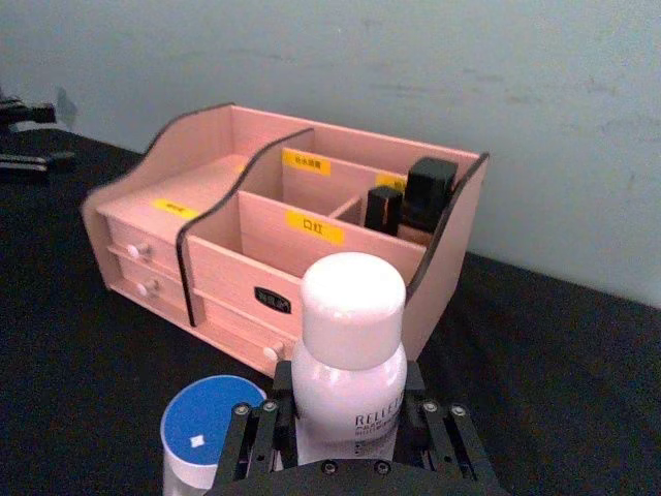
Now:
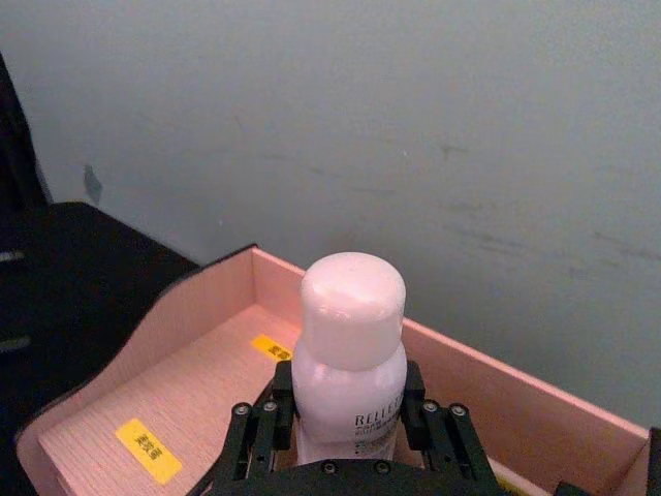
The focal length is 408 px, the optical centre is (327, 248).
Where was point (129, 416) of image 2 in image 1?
[157, 198]
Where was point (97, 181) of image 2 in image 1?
[71, 104]
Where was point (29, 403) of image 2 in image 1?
[57, 240]
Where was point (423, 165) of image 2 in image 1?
[353, 39]
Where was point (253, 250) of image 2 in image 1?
[231, 106]
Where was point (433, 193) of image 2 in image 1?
[360, 60]
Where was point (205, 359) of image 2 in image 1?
[202, 176]
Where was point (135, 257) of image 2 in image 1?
[118, 162]
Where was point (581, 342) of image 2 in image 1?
hidden
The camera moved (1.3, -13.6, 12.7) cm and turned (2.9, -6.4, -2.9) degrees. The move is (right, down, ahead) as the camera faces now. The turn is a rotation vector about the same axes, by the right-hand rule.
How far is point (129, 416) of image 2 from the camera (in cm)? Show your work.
Same point in image 1: (157, 198)
Lens distortion: small
With the camera's turn undone = (157, 198) rotated by (-2.9, 6.4, 2.9) degrees = (211, 213)
Shift in y = 213 - 416 = -203 px
Pixels from centre = 213 - 248 = -35 px
Depth = (focal length * move down - pixels from centre * move ahead) / shift = (408 * (-13.6) - (-35) * 12.7) / (-203) = (-5548.8 - (-444.5)) / (-203) = -5104.3 / (-203) = 25.1 cm
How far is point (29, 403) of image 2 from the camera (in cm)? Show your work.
Same point in image 1: (57, 240)
Lens distortion: small
With the camera's turn undone = (57, 240) rotated by (-2.9, 6.4, 2.9) degrees = (119, 249)
Shift in y = 249 - 403 = -154 px
Pixels from centre = 249 - 248 = 1 px
Depth = (focal length * move down - pixels from centre * move ahead) / shift = (408 * (-13.6) - 1 * 12.7) / (-154) = (-5548.8 - 12.7) / (-154) = -5561.5 / (-154) = 36.1 cm
